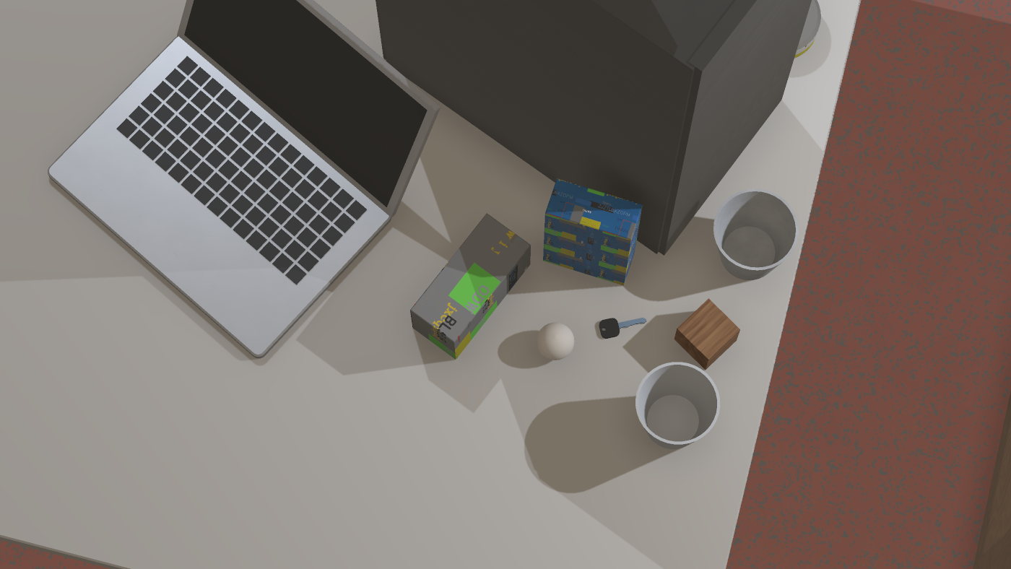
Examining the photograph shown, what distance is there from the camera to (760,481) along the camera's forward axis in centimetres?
331.7

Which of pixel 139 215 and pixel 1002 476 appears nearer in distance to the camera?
pixel 139 215

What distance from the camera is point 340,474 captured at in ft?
8.837

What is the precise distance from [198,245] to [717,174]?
1.820 ft

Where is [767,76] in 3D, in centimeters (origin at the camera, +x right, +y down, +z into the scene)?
(26.2, -20.7, 258.5)

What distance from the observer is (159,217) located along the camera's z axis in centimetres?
275.5

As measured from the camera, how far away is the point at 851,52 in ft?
11.389

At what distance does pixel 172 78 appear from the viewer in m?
2.796

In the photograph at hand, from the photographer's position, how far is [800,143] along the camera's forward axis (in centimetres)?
278.8

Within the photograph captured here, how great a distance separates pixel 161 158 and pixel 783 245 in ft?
2.198

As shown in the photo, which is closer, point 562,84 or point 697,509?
point 562,84

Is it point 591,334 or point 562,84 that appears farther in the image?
point 591,334

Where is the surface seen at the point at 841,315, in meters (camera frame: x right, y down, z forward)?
(0.439, 0.040, 3.375)

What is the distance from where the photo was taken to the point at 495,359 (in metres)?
2.725

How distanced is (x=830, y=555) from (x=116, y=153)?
3.584ft

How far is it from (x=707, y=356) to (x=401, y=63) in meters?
0.457

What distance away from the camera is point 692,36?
2.215 metres
